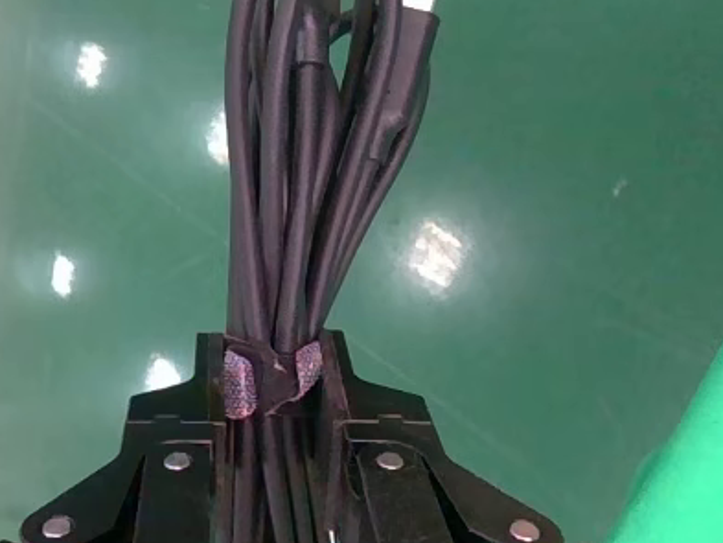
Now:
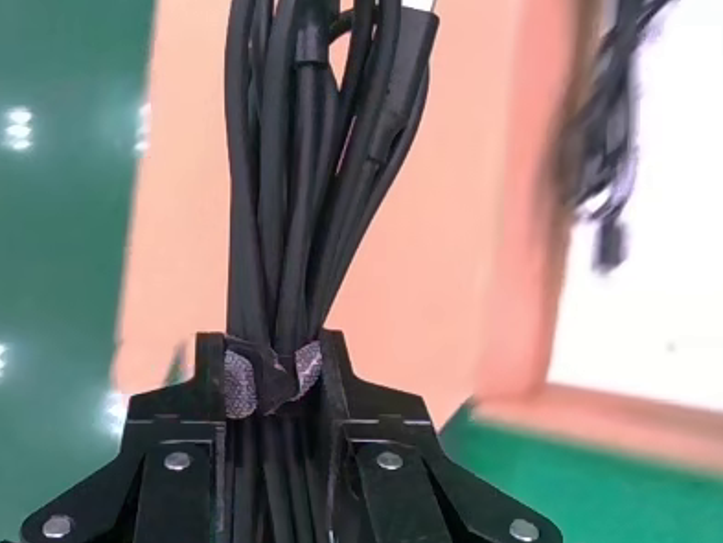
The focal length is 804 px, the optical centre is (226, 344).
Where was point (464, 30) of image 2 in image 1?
out of view
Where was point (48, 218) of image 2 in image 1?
out of view
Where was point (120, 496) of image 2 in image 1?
on the gripper
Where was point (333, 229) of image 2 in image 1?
moved
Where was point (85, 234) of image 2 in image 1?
out of view
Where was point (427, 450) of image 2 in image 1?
on the gripper
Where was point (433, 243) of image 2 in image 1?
out of view
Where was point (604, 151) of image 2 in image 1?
out of view
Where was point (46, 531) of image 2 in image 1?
on the gripper
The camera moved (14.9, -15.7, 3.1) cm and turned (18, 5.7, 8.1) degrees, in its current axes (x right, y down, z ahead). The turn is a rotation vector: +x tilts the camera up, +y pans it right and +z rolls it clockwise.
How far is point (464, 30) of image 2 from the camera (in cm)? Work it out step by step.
Match in image 1: out of view, so can't triangulate
Depth: about 33.4 cm
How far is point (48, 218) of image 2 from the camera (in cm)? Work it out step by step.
Match in image 1: out of view, so can't triangulate
Depth: about 57.5 cm
